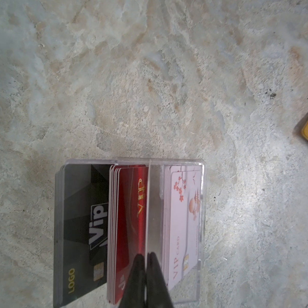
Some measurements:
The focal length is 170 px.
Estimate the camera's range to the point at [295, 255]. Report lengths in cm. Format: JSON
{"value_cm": 18.4}
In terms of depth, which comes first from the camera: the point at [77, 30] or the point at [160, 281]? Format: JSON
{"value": "point at [160, 281]"}
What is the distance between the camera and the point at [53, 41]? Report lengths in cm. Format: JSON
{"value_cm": 17.8}
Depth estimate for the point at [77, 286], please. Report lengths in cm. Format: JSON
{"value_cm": 11.1}
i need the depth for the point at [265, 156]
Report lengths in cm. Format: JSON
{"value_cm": 18.5}
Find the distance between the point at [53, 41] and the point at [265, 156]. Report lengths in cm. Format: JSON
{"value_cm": 24.6}
